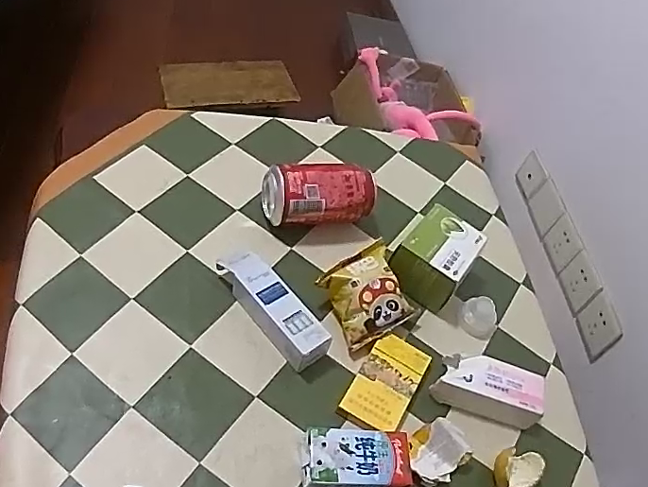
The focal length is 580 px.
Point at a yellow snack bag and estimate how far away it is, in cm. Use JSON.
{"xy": [364, 293], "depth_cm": 55.0}
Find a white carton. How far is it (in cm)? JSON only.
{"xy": [285, 319], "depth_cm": 51.5}
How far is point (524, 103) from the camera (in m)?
1.181
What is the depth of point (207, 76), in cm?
106.6
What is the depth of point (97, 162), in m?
0.572
